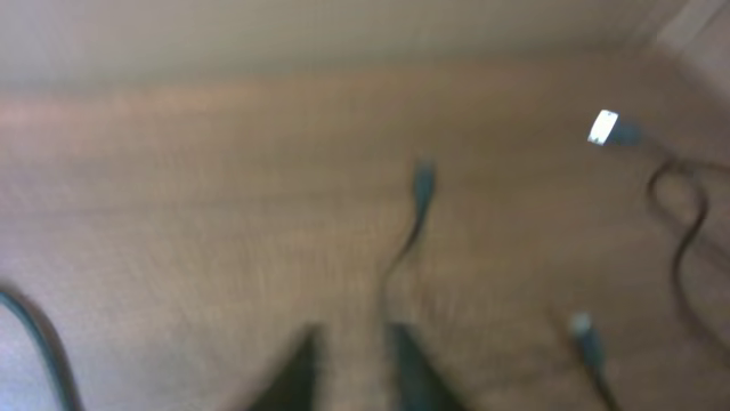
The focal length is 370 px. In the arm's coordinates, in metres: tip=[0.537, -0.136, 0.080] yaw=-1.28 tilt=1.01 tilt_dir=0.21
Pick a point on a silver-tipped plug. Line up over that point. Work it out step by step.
Silver-tipped plug: pixel (603, 129)
Spot straight below the gripper: (334, 385)
Gap right in the image ≈ 0.203 m
Gap up in the image ≈ 0.188 m
Image right, in the arm's axes = (cos(yaw), sin(yaw)) = (cos(-1.28), sin(-1.28)) = (0.287, -0.958)
Image up, in the arm's axes = (-sin(yaw), cos(yaw)) = (0.958, 0.287)
Move = gap right × image right + gap up × image up = 0.203 × (0.287, -0.958) + 0.188 × (0.958, 0.287) = (0.238, -0.141) m
Target = tip + move = (0.537, -0.136) + (0.238, -0.141) = (0.775, -0.277) m
Length of the move = √(0.238² + (-0.141)²) = 0.277 m
Lined up before moving (within 0.02 m)? 0.277 ≥ 0.02, so no
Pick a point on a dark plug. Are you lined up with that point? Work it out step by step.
Dark plug: pixel (424, 180)
Spot straight below the gripper: (334, 385)
Gap right in the image ≈ 0.053 m
Gap up in the image ≈ 0.123 m
Image right, in the arm's axes = (cos(yaw), sin(yaw)) = (cos(-1.28), sin(-1.28)) = (0.287, -0.958)
Image up, in the arm's axes = (-sin(yaw), cos(yaw)) = (0.958, 0.287)
Move = gap right × image right + gap up × image up = 0.053 × (0.287, -0.958) + 0.123 × (0.958, 0.287) = (0.133, -0.015) m
Target = tip + move = (0.537, -0.136) + (0.133, -0.015) = (0.670, -0.151) m
Length of the move = √(0.133² + (-0.015)²) = 0.134 m
Lined up (within 0.02 m)? 0.134 ≥ 0.02, so no
